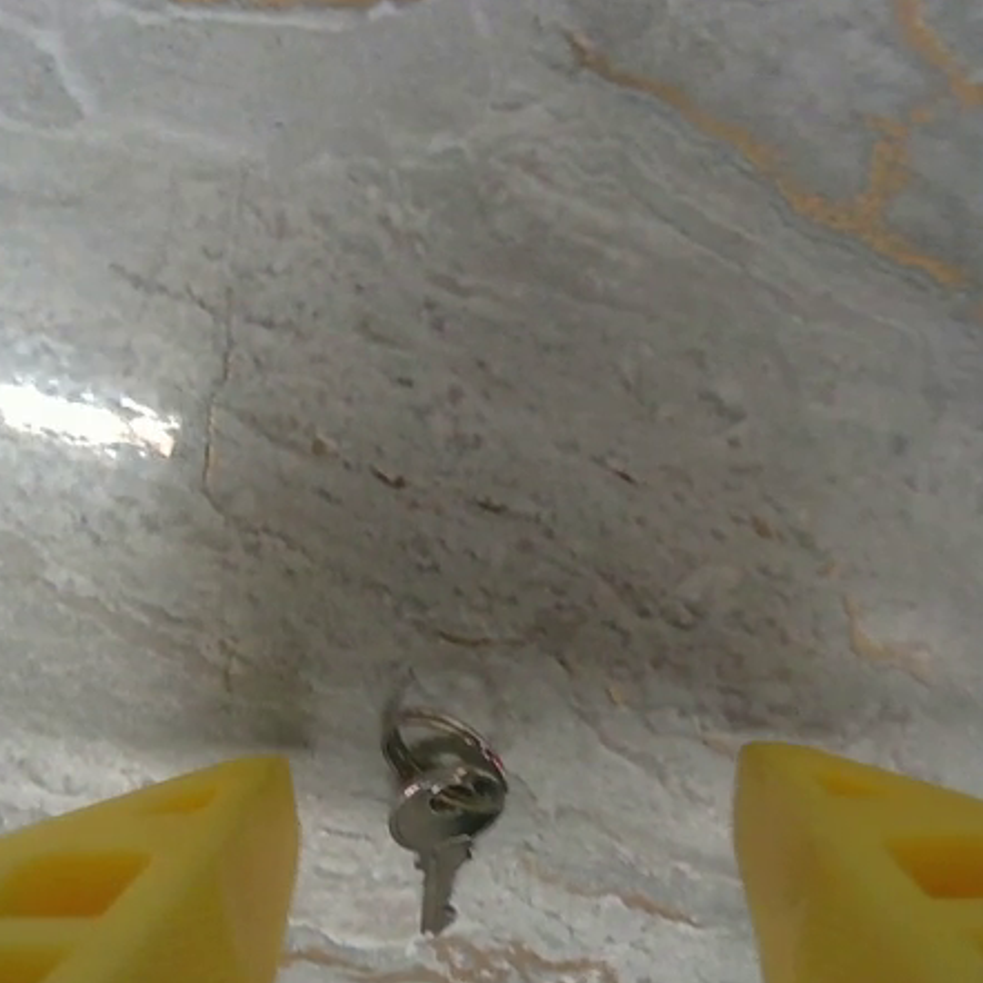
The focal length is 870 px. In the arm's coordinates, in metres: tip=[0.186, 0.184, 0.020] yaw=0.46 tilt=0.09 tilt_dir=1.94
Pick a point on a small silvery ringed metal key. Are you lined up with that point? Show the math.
Small silvery ringed metal key: pixel (439, 815)
Going straight down, the gripper lands at: (515, 738)
Offset right in the image ≈ -0.009 m
Offset up in the image ≈ -0.012 m
Image right, in the arm's axes = (cos(yaw), sin(yaw)) = (cos(0.46), sin(0.46)) = (0.896, 0.444)
Image up, in the arm's axes = (-sin(yaw), cos(yaw)) = (-0.444, 0.896)
Move = offset right * image right + offset up * image up = -0.009 * (0.896, 0.444) + (-0.012) * (-0.444, 0.896) = (-0.003, -0.015) m
New position = tip + move = (0.186, 0.184) + (-0.003, -0.015) = (0.183, 0.169) m
Length of the move = sqrt((-0.003)^2 + (-0.015)^2) = 0.015 m
Lined up (within 0.02 m)? 0.015 < 0.02, so yes
